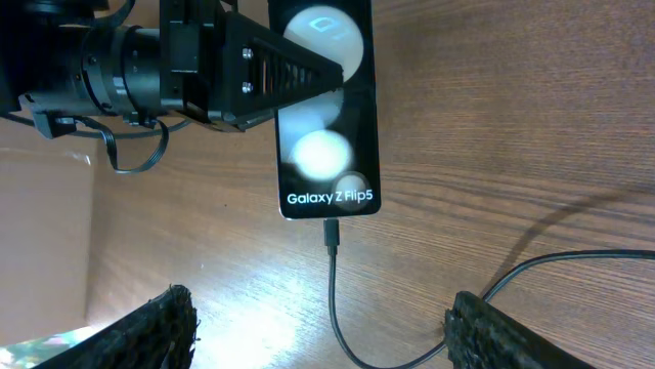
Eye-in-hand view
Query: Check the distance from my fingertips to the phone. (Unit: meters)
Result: Around 0.152 metres, I'd say.
